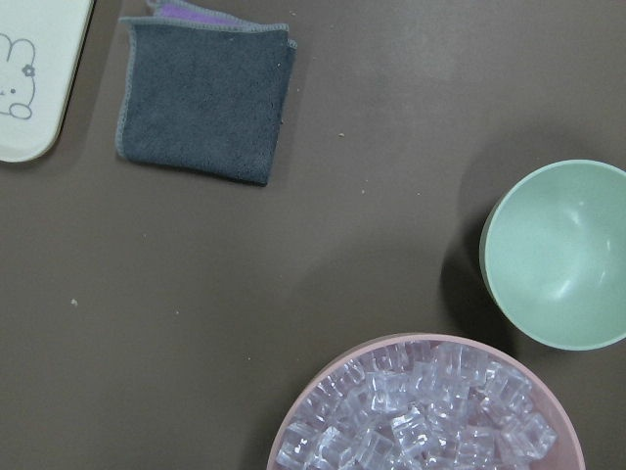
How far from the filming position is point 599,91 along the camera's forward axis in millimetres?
374

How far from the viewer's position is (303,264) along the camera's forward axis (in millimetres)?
371

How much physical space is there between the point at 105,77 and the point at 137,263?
0.503 feet

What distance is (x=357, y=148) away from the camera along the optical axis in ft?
1.217

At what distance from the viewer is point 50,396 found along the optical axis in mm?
367

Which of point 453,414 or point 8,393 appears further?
point 8,393

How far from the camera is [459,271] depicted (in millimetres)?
373

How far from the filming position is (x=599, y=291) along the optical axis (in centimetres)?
35.2

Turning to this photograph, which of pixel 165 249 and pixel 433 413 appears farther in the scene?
pixel 165 249

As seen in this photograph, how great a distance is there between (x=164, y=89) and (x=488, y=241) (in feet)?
0.889

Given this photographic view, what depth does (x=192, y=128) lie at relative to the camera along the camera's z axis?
35.8 centimetres

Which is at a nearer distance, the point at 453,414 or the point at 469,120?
the point at 453,414

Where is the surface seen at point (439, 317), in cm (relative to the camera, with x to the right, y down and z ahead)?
(10.3, 6.9, 37.3)

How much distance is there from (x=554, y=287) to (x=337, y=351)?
182mm

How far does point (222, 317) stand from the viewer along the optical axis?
0.370m

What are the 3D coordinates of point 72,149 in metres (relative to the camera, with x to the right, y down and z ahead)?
(-0.196, -0.068, 0.367)

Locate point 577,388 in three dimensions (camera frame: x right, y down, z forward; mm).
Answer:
(219, 129, 376)

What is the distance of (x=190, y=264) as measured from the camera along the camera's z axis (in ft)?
1.211

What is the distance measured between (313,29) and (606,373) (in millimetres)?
374

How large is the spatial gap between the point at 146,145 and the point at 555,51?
1.120 feet

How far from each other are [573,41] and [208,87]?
302 millimetres
